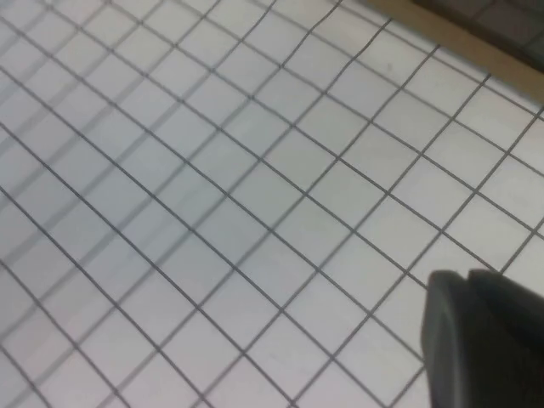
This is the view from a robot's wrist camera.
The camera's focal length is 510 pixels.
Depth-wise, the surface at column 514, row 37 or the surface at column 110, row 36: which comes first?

The surface at column 514, row 37.

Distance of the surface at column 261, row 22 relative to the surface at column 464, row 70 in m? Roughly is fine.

0.18m.

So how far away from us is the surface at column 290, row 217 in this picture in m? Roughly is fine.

0.40m.

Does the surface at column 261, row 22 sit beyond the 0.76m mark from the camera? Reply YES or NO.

NO.

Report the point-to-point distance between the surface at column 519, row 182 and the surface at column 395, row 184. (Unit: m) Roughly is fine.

0.09m.

